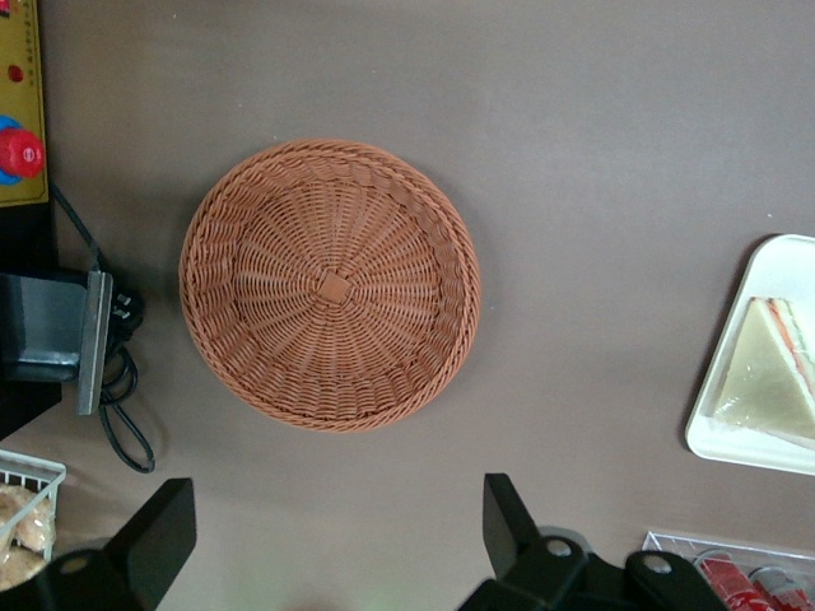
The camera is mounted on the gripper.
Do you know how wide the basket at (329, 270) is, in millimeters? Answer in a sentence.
It's about 289 millimeters across.
